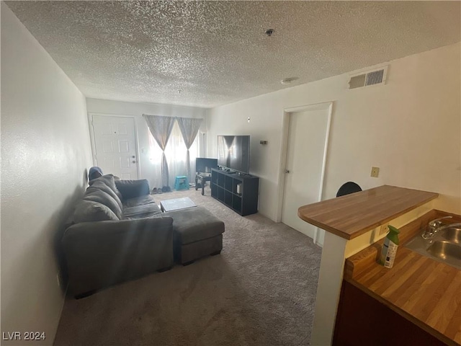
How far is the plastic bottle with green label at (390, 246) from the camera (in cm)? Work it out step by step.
Endpoints: (395, 227), (385, 267)
Actual size ≈ 23.6 cm
Apparent size = √((395 − 385)² + (267 − 227)²) = 41 px
Focal length ≈ 190 px
Depth = focal length × actual size / apparent size = 190 × 23.6 / 41 = 109.4 cm
